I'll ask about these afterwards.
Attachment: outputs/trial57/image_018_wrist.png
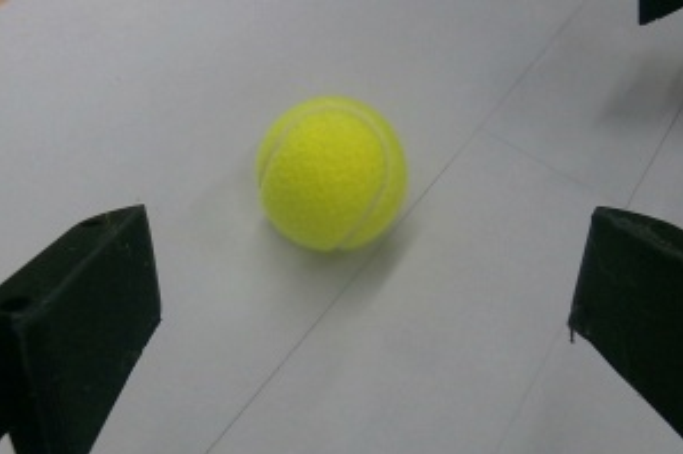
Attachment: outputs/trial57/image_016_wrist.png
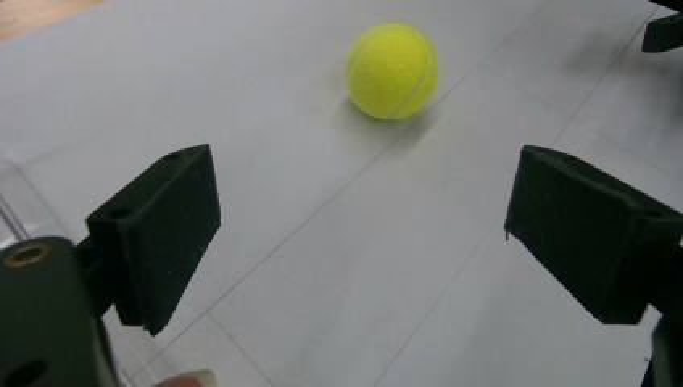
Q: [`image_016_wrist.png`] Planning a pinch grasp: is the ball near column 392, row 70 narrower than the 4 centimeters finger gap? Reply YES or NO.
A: NO
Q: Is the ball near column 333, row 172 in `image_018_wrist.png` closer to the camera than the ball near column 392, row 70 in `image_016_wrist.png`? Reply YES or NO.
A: YES
